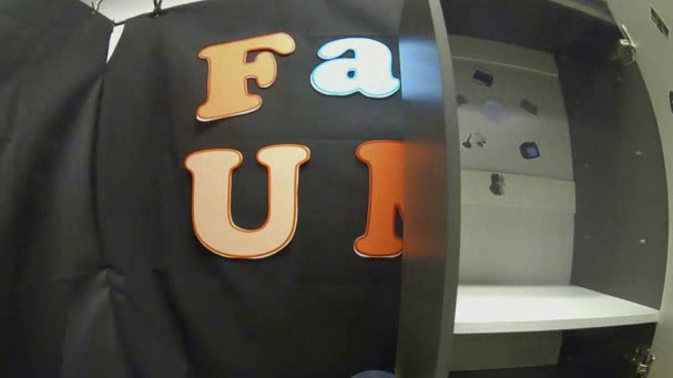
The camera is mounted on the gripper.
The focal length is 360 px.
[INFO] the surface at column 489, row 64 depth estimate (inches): 28
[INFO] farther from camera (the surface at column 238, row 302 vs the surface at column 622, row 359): surface at column 238, row 302
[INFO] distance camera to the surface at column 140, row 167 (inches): 34
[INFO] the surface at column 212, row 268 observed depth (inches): 32
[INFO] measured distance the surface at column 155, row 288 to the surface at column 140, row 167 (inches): 15
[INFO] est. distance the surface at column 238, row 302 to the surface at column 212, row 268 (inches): 5
